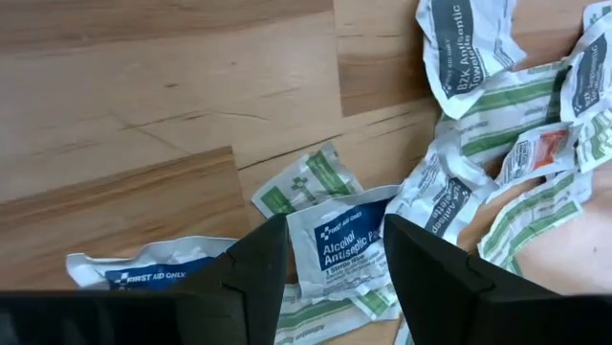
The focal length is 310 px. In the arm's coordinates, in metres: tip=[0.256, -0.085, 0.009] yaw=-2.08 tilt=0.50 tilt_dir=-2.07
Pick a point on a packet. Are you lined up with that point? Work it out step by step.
Packet: pixel (342, 240)
Where the gripper would land: (324, 219)
Offset right in the picture ≈ 0.009 m
Offset up in the picture ≈ -0.011 m
Picture right, in the arm's axes = (cos(yaw), sin(yaw)) = (cos(-2.08), sin(-2.08)) = (-0.487, -0.873)
Picture up, in the arm's axes = (-sin(yaw), cos(yaw)) = (0.873, -0.487)
Move = offset right · picture right + offset up · picture up = 0.009 · (-0.487, -0.873) + (-0.011) · (0.873, -0.487) = (-0.014, -0.002) m
New position = tip + move = (0.256, -0.085) + (-0.014, -0.002) = (0.242, -0.087) m
Distance to move = √((-0.014)² + (-0.002)²) = 0.014 m
Lined up (within 0.02 m)? 0.014 < 0.02, so yes
